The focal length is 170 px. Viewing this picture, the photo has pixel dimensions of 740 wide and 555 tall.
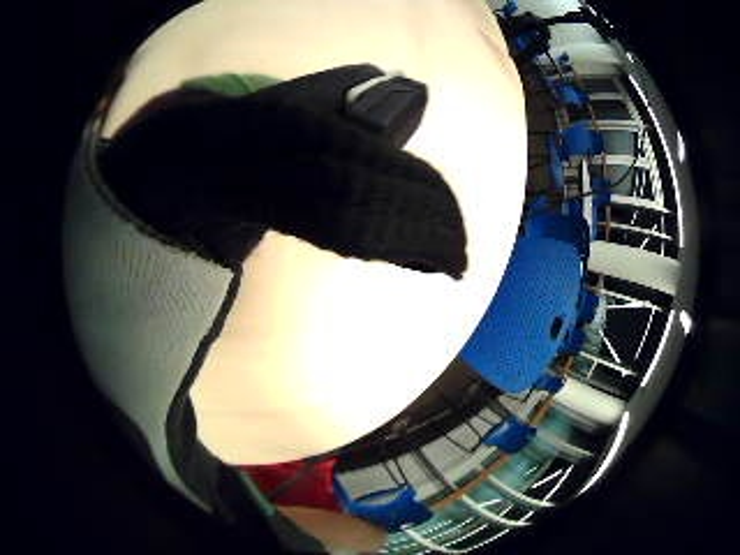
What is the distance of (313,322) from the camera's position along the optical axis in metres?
0.099

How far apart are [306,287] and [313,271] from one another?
0.010m

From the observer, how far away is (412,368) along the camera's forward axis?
0.486ft

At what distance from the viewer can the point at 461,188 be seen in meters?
0.128

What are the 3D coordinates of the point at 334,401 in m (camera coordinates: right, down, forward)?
(-0.034, 0.110, 0.117)

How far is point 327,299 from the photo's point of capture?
100 millimetres

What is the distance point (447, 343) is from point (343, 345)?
0.372 ft

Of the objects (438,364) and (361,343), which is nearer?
(361,343)

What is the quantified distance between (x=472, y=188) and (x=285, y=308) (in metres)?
0.173

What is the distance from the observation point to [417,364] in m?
0.149

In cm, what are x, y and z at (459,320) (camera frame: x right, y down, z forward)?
(8.5, 5.5, 16.4)

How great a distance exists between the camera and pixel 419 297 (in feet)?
0.431

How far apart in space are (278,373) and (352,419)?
0.095m

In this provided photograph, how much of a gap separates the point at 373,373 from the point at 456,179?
0.172 metres

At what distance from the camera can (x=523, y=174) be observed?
0.182m

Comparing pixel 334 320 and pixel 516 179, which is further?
pixel 516 179

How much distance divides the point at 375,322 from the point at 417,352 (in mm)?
60

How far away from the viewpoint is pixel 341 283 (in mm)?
102

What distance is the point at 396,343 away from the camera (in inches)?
5.16

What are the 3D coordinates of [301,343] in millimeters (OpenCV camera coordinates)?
(-46, 48, 98)

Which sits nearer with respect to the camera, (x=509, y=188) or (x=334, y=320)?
(x=334, y=320)
